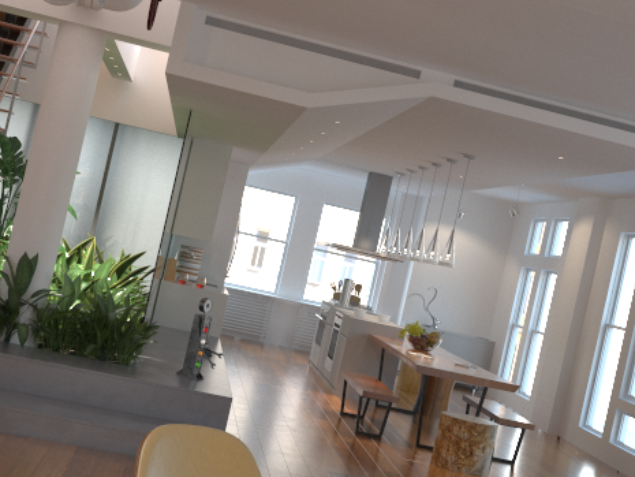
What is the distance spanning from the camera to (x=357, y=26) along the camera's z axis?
6.88 m

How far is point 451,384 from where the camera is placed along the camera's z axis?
12542 millimetres

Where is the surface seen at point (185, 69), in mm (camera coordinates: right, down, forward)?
(-785, -1015, 7417)

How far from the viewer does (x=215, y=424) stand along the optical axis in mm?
7960

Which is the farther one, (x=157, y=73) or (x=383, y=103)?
(x=157, y=73)

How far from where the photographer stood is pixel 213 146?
12260mm

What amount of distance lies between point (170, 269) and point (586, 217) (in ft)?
15.4

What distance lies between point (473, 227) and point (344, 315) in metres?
4.53

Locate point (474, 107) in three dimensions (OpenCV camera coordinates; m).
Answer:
(0.99, -0.83, 7.62)

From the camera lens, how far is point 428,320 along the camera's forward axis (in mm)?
17108

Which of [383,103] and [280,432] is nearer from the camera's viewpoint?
[383,103]

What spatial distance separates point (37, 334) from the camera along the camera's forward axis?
840 centimetres

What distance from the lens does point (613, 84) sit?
22.1 feet

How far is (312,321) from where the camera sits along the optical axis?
17381 mm

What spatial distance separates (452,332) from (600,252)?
3.91 meters

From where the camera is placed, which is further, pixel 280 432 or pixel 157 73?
pixel 157 73

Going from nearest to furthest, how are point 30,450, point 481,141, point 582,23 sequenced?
1. point 582,23
2. point 30,450
3. point 481,141

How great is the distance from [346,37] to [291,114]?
3.04 ft

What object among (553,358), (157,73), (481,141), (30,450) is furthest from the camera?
(553,358)

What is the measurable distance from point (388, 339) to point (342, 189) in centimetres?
548

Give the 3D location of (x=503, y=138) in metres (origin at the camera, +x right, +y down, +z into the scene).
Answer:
(1.36, -0.73, 8.83)

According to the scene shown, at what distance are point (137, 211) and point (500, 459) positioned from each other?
4800 millimetres

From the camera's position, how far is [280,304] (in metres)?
17.5
